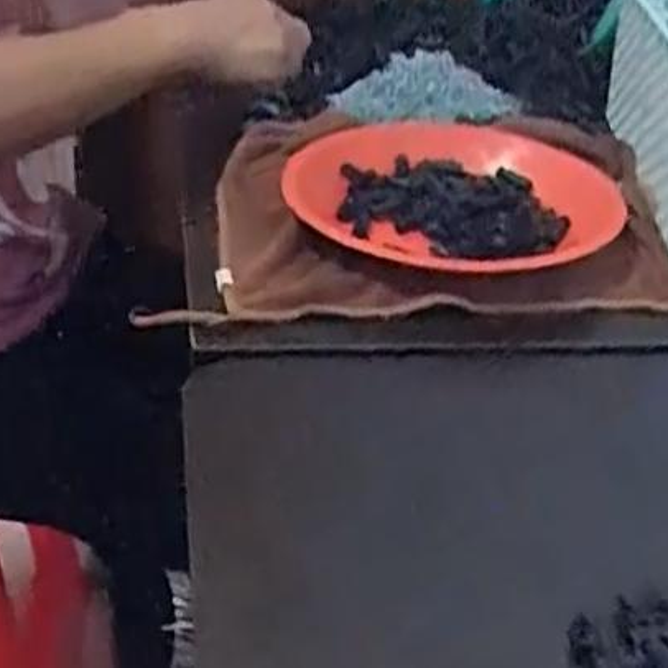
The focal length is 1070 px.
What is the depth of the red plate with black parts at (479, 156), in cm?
67.3
